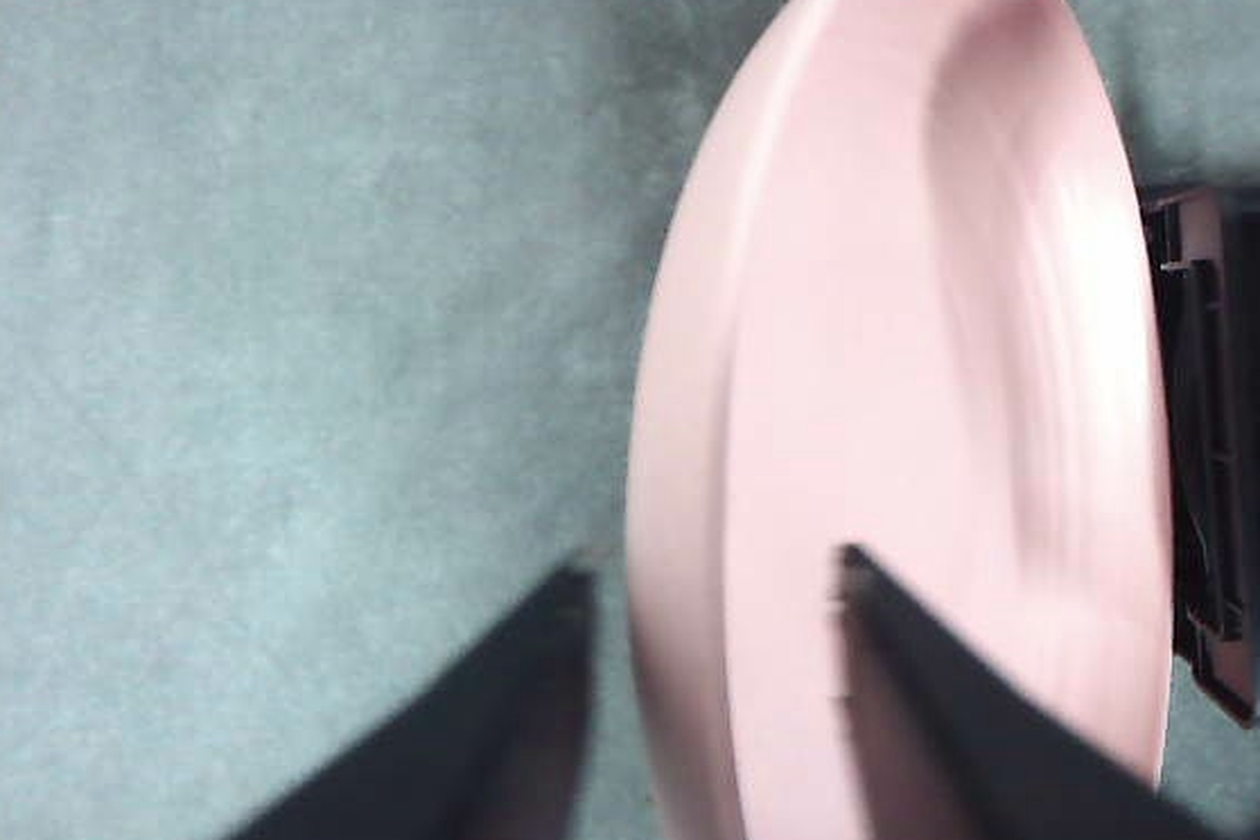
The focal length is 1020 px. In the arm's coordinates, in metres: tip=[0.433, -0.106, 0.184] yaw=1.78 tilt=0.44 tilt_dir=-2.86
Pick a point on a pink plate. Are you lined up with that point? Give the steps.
Pink plate: pixel (926, 355)
Going straight down, the gripper lands at: (725, 579)
Offset right in the picture ~ 0.040 m
Offset up in the picture ~ 0.031 m
Picture right, in the arm's axes = (cos(yaw), sin(yaw)) = (cos(1.78), sin(1.78)) = (-0.208, 0.978)
Picture up, in the arm's axes = (-sin(yaw), cos(yaw)) = (-0.978, -0.208)
Move = offset right * picture right + offset up * picture up = 0.040 * (-0.208, 0.978) + 0.031 * (-0.978, -0.208) = (-0.039, 0.033) m
Target = tip + move = (0.433, -0.106) + (-0.039, 0.033) = (0.394, -0.073) m
Distance to move = sqrt((-0.039)**2 + 0.033**2) = 0.051 m
Lined up (within 0.02 m)? 0.051 >= 0.02, so no
